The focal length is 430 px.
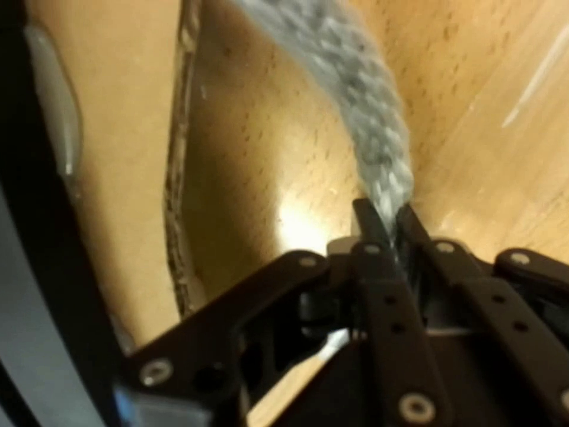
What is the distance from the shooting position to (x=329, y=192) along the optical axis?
0.165 metres

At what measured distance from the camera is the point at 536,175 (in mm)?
144

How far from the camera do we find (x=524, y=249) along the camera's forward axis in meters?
0.119

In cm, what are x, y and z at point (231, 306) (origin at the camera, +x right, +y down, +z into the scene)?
(-1.2, 2.1, 10.0)

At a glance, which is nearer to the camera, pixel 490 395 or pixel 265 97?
pixel 490 395

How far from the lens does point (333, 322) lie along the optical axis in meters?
0.123

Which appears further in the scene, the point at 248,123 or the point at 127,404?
the point at 248,123

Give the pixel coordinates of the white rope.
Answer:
(365, 95)

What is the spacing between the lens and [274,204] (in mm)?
172

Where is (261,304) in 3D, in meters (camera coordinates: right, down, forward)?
(-0.005, 0.021, 0.101)

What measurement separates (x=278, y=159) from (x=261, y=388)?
9.4 cm

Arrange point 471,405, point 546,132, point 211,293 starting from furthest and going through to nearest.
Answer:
point 211,293
point 546,132
point 471,405

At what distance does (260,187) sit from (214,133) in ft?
0.087

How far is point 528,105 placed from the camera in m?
0.136

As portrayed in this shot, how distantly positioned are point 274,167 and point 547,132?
9.5cm

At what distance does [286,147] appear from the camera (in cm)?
16.2

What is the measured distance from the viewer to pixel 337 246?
0.145 m

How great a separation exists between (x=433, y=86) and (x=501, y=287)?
7.4cm
